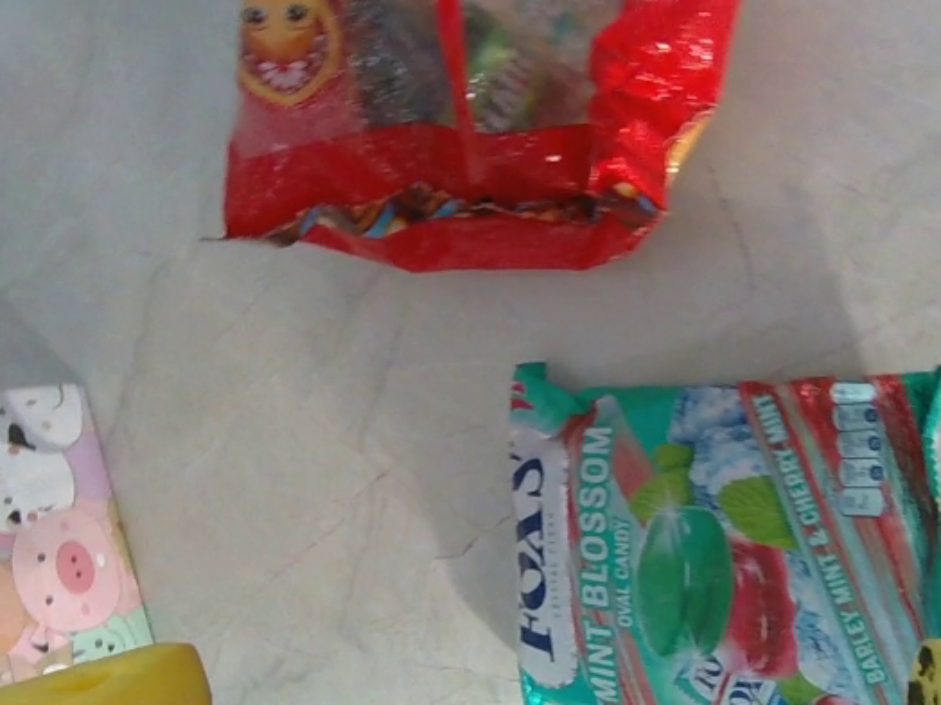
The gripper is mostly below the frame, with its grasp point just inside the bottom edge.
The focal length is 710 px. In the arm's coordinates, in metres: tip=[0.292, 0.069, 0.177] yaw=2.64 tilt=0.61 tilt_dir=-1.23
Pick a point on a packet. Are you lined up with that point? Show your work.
Packet: at (735, 564)
Where the gripper would land if lowered straight down: (762, 503)
Error right in the image ≈ -0.008 m
Error up in the image ≈ -0.019 m
Image right, in the arm's axes = (cos(yaw), sin(yaw)) = (cos(2.64), sin(2.64)) = (-0.877, 0.481)
Image up, in the arm's axes = (-sin(yaw), cos(yaw)) = (-0.481, -0.877)
Move = error right · image right + error up · image up = -0.008 · (-0.877, 0.481) + (-0.019) · (-0.481, -0.877) = (0.016, 0.013) m
Goal = tip + move = (0.292, 0.069) + (0.016, 0.013) = (0.308, 0.082) m
Length of the move = √(0.016² + 0.013²) = 0.021 m
Lined up (within 0.02 m)? 0.021 ≥ 0.02, so no
